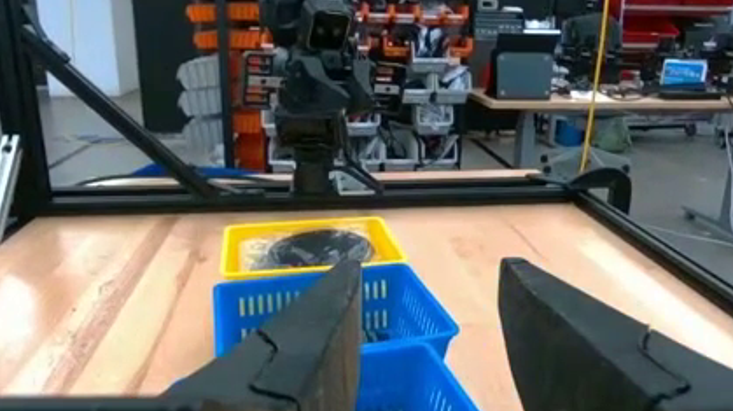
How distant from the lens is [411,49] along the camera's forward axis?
231.0 centimetres

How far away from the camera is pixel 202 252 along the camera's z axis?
627 millimetres

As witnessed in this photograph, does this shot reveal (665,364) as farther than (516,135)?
No

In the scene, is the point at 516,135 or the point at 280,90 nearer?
the point at 280,90

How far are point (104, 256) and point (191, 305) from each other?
0.540 ft

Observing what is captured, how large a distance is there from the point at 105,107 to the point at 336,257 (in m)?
0.399

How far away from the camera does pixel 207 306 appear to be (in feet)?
1.677

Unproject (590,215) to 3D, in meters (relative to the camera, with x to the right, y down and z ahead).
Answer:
(0.296, 0.014, 0.747)

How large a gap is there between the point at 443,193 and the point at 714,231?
9.226ft

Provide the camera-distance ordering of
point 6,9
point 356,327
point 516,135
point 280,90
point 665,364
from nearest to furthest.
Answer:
1. point 665,364
2. point 356,327
3. point 280,90
4. point 6,9
5. point 516,135

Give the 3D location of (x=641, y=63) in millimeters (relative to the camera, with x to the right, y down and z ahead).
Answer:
(1435, -741, 2914)

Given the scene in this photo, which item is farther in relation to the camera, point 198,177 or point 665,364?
point 198,177

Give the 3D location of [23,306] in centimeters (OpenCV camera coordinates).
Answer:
(-30.5, 9.0, 50.9)

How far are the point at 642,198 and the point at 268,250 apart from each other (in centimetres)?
361.6

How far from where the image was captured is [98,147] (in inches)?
153.63

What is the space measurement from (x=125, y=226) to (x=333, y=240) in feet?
1.051

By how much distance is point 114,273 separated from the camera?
57.3 cm

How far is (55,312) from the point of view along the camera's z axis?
49.9cm

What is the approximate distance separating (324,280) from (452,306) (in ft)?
1.422

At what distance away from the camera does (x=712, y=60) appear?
8.861 ft

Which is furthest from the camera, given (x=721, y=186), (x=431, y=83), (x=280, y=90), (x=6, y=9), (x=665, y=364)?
(x=721, y=186)

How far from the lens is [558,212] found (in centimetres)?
76.3

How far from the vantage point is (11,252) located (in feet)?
2.046
